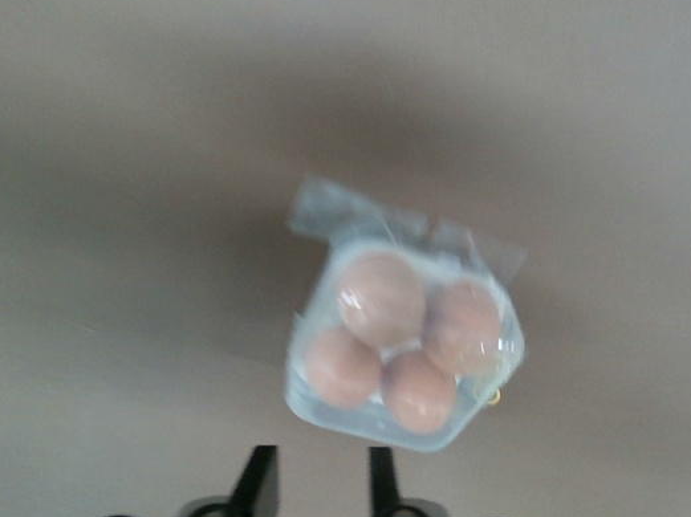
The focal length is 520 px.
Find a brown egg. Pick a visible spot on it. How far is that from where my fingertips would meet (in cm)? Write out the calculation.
Where the fingertips would meet: pixel (322, 477), depth ≈ 16.4 cm
Brown egg: pixel (419, 395), depth ≈ 27.7 cm
Forward = object depth − fingertip depth = 27.7 − 16.4 = 11.3 cm
Right of the fingertips ≈ 4.6 cm
Down from the fingertips ≈ -0.1 cm
Total distance = √(forward² + right² + down²) = √(11.3² + 4.6² + (-0.1)²) = 12.2 cm
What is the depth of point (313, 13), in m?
0.21
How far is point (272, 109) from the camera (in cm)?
23.5
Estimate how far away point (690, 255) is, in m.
0.30
